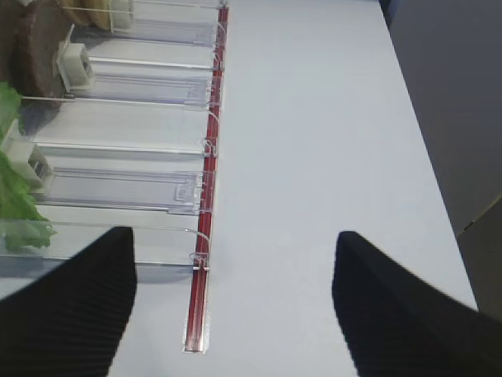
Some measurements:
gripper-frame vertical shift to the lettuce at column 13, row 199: Down by 5 cm
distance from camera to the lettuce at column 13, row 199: 28 cm
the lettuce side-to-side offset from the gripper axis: Left by 15 cm
